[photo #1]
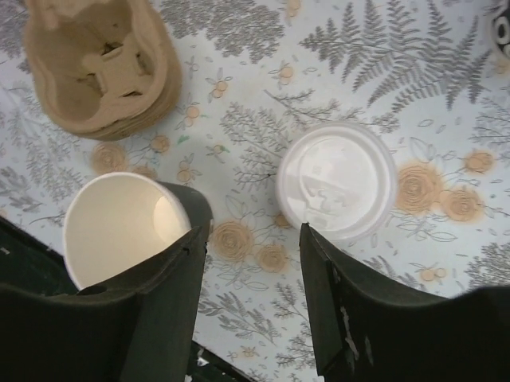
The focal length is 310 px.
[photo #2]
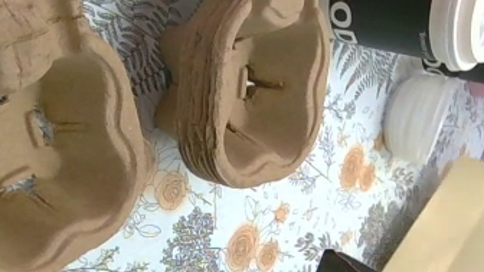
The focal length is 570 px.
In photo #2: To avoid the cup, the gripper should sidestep left.
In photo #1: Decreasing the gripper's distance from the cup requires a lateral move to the left.
